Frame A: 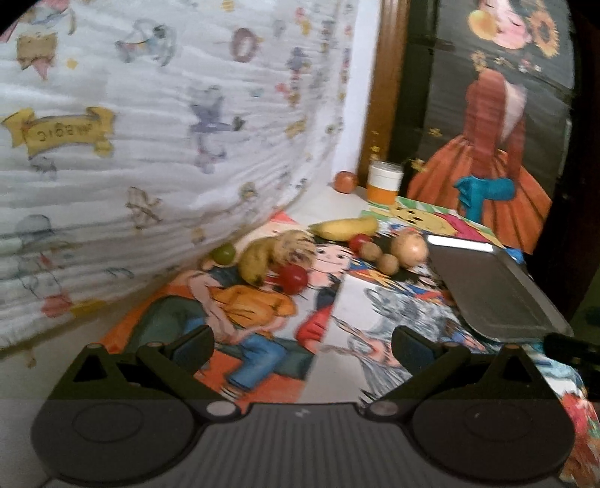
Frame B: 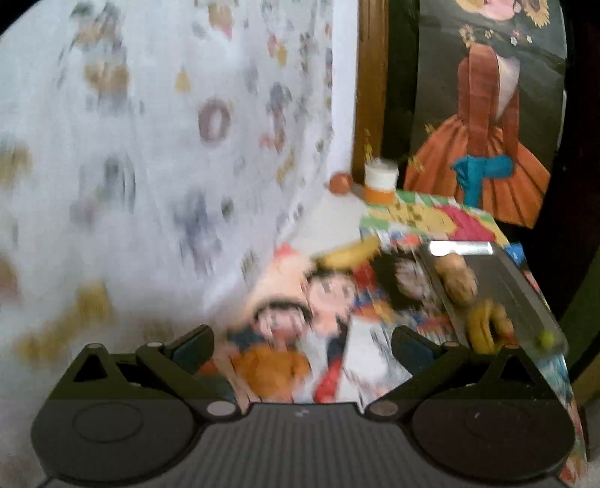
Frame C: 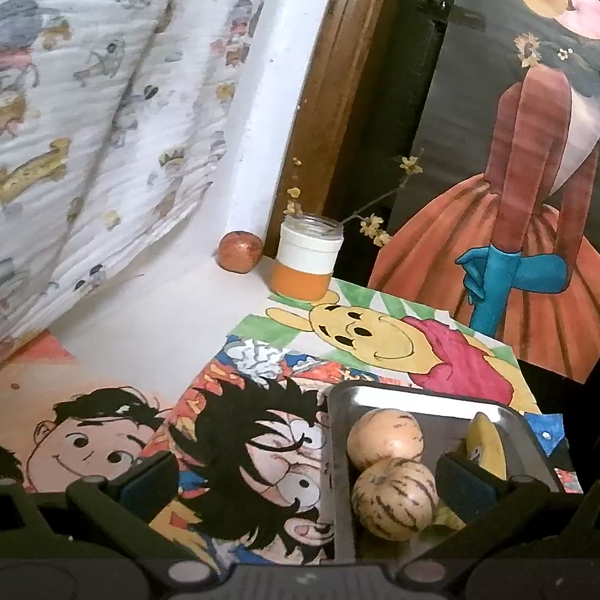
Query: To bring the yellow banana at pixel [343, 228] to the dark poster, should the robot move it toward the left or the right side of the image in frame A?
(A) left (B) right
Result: (B)
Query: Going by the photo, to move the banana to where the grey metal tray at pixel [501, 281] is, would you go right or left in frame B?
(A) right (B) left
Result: (A)
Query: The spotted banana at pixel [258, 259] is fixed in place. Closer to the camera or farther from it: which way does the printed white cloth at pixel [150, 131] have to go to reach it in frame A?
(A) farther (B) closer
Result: (A)
